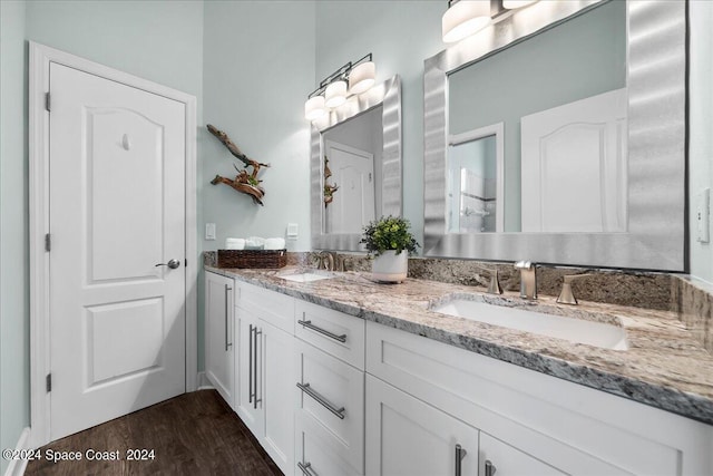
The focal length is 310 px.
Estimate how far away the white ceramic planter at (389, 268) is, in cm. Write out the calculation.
Endpoints: (371, 266), (408, 266)
Physical size ≈ 16.7 cm
Size in the image = 408 - 371 = 37 px
Distance = focal length × physical size / size in the image = 310 × 16.7 / 37 = 139.9 cm
